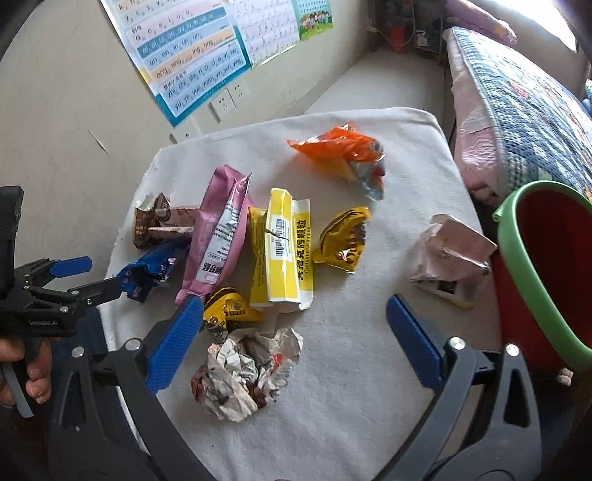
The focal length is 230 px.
How far is pixel <312, 53> from me, looking through this camera?
A) 62.4cm
B) 93.4cm
C) 27.9cm
D) 41.7cm
B)

Tell me how far it is between pixel <288, 112> and pixel <230, 402>.
A) 24.3cm
B) 52.5cm
C) 113.6cm
C)

What's the camera's distance to pixel <303, 220>?
A) 14.6cm
B) 23.7cm
B)

How far is pixel <237, 303> from me, looking through this camera?
A) 11.8cm
B) 19.5cm
B)

Pixel <288, 112>: how much farther than pixel <210, 195>?
A) 25.4cm
B) 44.7cm
C) 14.4cm
D) 78.6cm
D)

